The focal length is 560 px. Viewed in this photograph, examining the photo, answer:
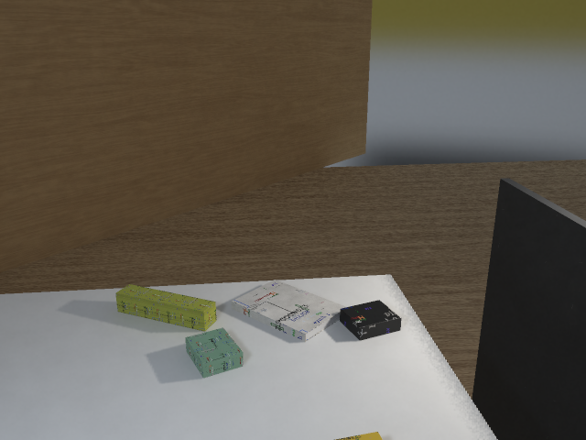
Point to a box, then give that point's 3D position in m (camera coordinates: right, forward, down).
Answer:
[167, 307], at (-0.230, 1.019, 0.160)

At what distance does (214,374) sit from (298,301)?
0.836ft

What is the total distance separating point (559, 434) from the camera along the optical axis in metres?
1.007

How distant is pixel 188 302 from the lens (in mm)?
1020

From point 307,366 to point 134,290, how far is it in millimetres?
381

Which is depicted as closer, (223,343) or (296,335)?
(223,343)

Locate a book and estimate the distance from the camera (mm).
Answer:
[288,309], 1047 mm

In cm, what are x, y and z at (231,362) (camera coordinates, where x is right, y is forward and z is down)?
(-9.9, 88.8, 22.7)

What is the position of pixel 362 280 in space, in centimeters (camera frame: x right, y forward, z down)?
(14.9, 120.2, 12.9)

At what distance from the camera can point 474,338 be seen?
8.209ft

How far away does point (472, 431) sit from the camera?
29.92 inches

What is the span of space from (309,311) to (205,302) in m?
0.194

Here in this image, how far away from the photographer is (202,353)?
2.914 ft

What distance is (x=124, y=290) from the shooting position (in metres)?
1.068

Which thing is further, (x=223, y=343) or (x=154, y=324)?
(x=154, y=324)

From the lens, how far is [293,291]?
111.8 centimetres

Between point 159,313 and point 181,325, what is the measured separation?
0.049 m

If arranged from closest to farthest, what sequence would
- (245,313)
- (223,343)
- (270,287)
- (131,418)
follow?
(131,418) → (223,343) → (245,313) → (270,287)

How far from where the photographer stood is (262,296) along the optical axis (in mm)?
1096
